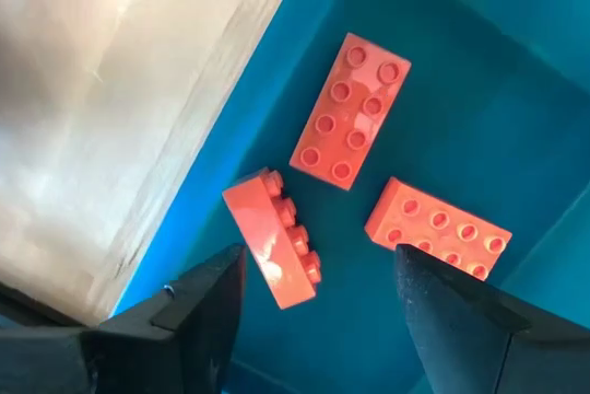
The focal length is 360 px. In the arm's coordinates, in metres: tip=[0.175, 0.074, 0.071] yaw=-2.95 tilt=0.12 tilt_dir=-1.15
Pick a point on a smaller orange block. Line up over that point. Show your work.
Smaller orange block: pixel (263, 212)
Going straight down, the gripper lands at: (317, 199)
Error right in the picture: about -0.026 m
Error up in the picture: about 0.001 m
Picture right, in the arm's axes = (cos(yaw), sin(yaw)) = (cos(-2.95), sin(-2.95)) = (-0.982, -0.190)
Picture up, in the arm's axes = (-sin(yaw), cos(yaw)) = (0.190, -0.982)
Move = error right * picture right + error up * picture up = -0.026 * (-0.982, -0.190) + 0.001 * (0.190, -0.982) = (0.026, 0.004) m
New position = tip + move = (0.175, 0.074) + (0.026, 0.004) = (0.201, 0.078) m
Length of the move = sqrt(0.026^2 + 0.004^2) = 0.026 m
Lined up already (within 0.02 m)? 0.026 >= 0.02, so no
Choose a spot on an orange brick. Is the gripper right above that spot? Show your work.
Orange brick: pixel (368, 74)
Going straight down, the gripper lands at: (317, 199)
Error right in the picture: about 0.021 m
Error up in the picture: about 0.062 m
Picture right, in the arm's axes = (cos(yaw), sin(yaw)) = (cos(-2.95), sin(-2.95)) = (-0.982, -0.190)
Picture up, in the arm's axes = (-sin(yaw), cos(yaw)) = (0.190, -0.982)
Move = error right * picture right + error up * picture up = 0.021 * (-0.982, -0.190) + 0.062 * (0.190, -0.982) = (-0.009, -0.065) m
New position = tip + move = (0.175, 0.074) + (-0.009, -0.065) = (0.166, 0.009) m
Length of the move = sqrt((-0.009)^2 + (-0.065)^2) = 0.066 m
Lined up (within 0.02 m)? 0.066 >= 0.02, so no
